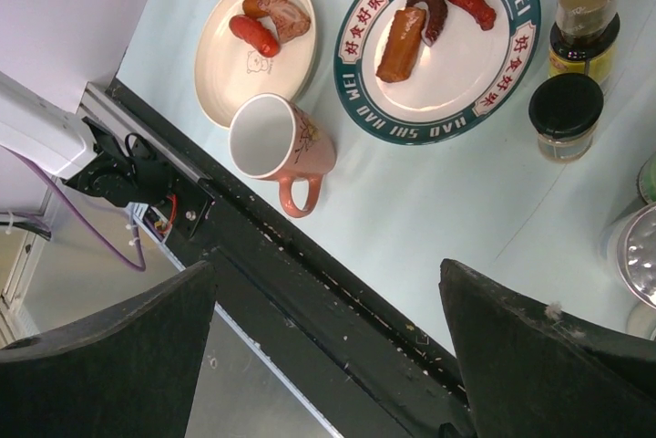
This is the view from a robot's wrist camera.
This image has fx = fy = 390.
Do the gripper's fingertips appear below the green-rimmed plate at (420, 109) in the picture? Yes.
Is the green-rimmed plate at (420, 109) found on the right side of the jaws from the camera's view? Yes.
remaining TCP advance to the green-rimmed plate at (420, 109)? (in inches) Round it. 10
